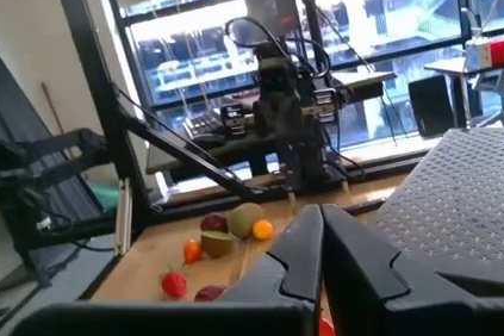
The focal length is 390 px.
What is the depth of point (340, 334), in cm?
8.4
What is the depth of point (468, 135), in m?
0.465
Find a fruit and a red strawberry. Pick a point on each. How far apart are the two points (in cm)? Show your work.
Fruit: pixel (216, 240), depth ≈ 58.8 cm
Red strawberry: pixel (174, 281), depth ≈ 51.3 cm
Difference across the image ≈ 5.7 cm
Depth difference = 58.8 - 51.3 = 7.5 cm
Straight-line distance = sqrt(difference across the image^2 + depth difference^2) = sqrt(5.7^2 + 7.5^2) = 9.4 cm
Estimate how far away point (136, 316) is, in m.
0.034
